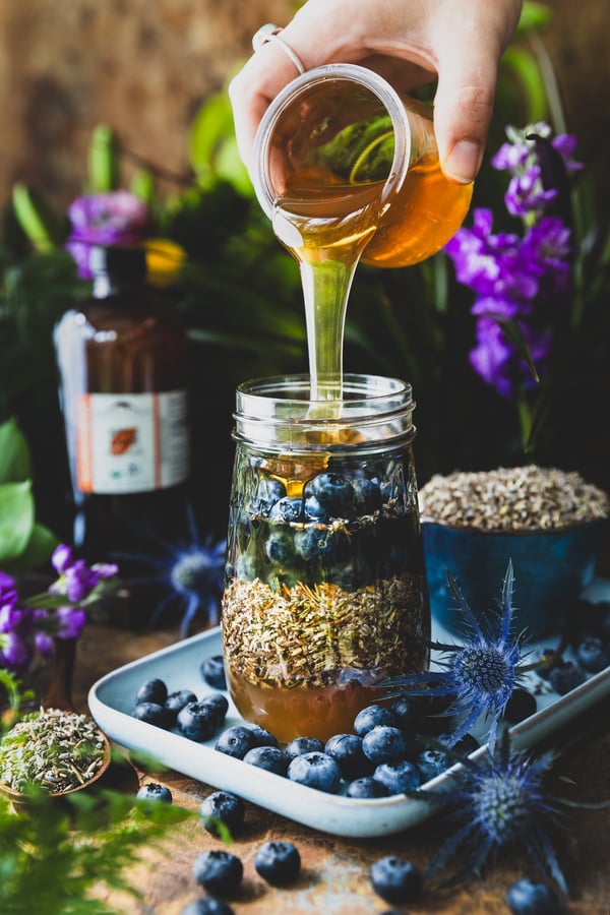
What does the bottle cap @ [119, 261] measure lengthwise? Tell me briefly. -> Approximately 1 inch.
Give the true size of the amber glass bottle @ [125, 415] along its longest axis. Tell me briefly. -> Probably 7 inches.
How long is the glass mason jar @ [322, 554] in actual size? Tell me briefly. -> Somewhere around 5 inches.
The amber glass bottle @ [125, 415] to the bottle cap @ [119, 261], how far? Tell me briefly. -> Straight line: 3 inches.
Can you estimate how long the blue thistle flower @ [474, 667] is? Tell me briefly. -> Probably 3 inches.
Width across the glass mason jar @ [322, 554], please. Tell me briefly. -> About 3 inches across.
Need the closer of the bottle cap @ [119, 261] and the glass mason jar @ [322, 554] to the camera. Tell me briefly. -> The glass mason jar, I think.
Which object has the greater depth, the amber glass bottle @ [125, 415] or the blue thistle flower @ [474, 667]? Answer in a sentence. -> The amber glass bottle, it's more distant.
